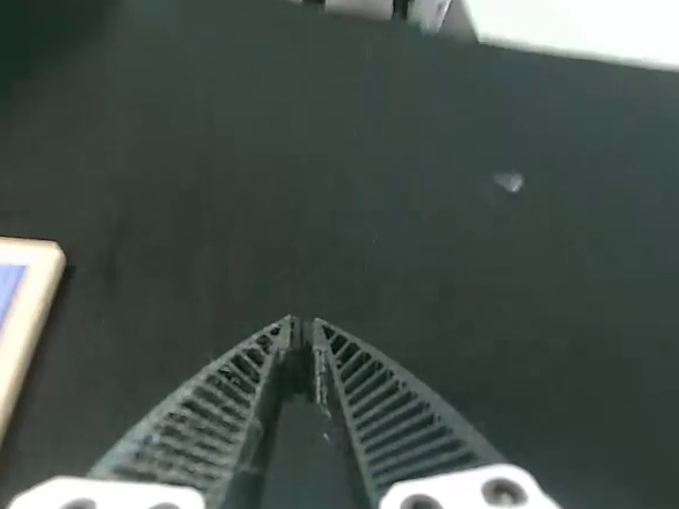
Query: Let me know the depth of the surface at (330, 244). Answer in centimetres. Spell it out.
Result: twenty-six centimetres
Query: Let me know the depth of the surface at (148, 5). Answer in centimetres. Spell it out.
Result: thirty-four centimetres
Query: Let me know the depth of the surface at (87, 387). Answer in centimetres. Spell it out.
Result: twenty-one centimetres
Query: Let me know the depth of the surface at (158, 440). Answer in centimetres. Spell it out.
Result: nine centimetres
